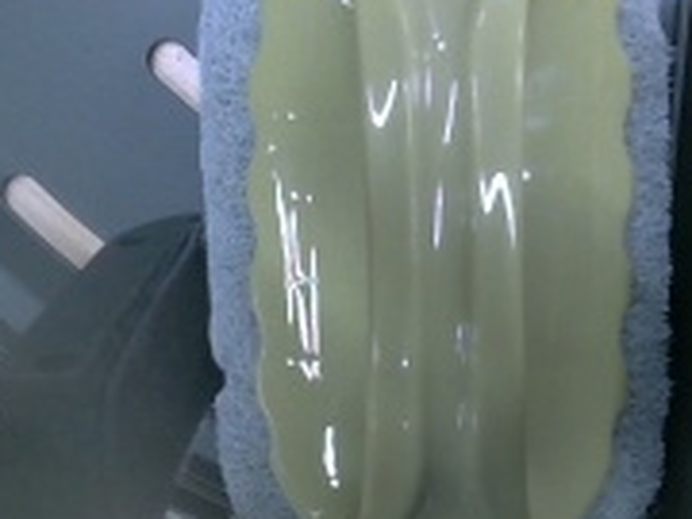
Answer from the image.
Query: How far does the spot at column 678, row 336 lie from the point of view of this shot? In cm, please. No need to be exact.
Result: 14 cm.
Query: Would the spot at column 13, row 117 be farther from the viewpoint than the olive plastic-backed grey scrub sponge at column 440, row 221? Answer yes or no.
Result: Yes.
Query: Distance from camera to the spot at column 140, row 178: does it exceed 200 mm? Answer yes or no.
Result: No.
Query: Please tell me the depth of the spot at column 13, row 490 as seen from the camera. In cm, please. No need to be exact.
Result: 7 cm.
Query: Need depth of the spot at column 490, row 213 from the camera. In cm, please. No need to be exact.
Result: 11 cm.
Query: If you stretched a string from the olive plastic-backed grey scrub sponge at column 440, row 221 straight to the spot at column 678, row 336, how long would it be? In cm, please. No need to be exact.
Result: 6 cm.
